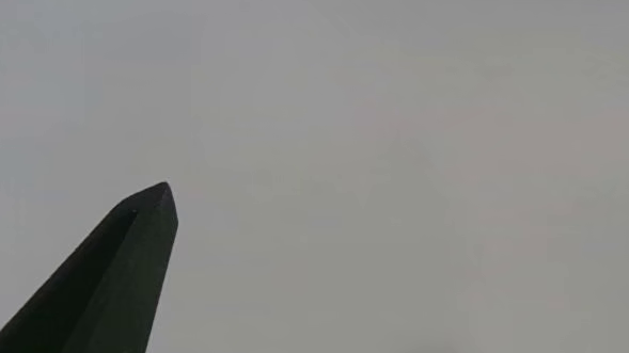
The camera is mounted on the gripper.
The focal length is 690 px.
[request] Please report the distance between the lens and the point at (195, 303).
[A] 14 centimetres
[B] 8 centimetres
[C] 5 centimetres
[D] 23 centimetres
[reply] D
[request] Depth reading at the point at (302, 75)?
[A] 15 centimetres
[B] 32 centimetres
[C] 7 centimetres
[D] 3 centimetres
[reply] B
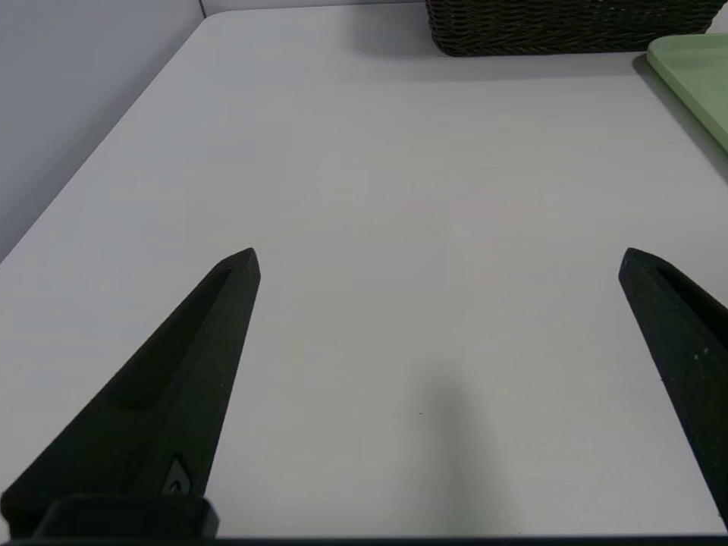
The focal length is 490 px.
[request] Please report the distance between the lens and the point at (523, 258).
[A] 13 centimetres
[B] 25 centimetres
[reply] B
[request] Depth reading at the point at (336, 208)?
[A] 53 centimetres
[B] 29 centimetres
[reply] B
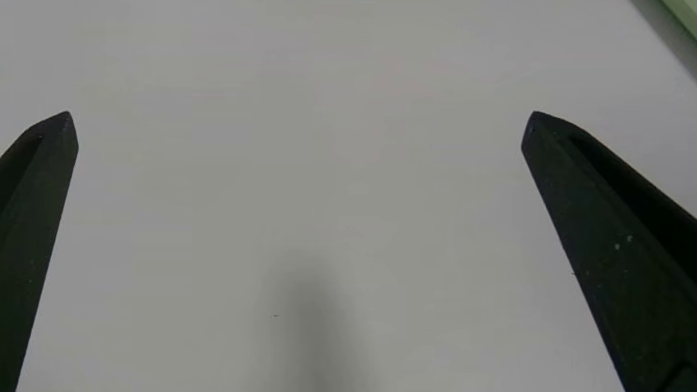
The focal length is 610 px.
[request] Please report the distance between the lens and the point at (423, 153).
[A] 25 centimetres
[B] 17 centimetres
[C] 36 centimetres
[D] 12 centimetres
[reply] A
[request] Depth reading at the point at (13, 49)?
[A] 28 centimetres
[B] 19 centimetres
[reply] A
